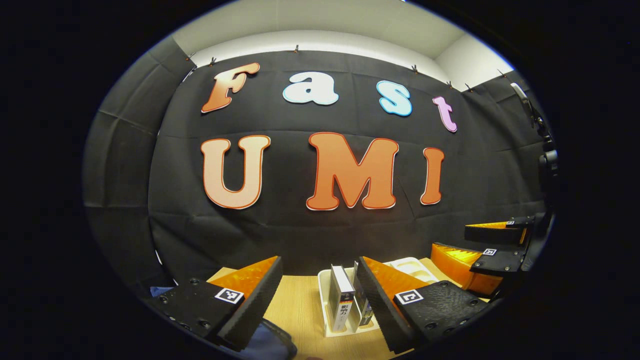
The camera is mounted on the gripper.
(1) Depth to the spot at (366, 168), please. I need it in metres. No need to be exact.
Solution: 0.60
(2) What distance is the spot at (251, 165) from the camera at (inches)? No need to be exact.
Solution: 22
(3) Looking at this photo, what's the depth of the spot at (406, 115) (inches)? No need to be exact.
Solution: 24
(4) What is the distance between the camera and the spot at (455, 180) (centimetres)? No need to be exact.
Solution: 64
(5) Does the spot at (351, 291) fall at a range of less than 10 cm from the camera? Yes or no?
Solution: no
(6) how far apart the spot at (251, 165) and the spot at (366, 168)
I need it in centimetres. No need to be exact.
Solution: 45
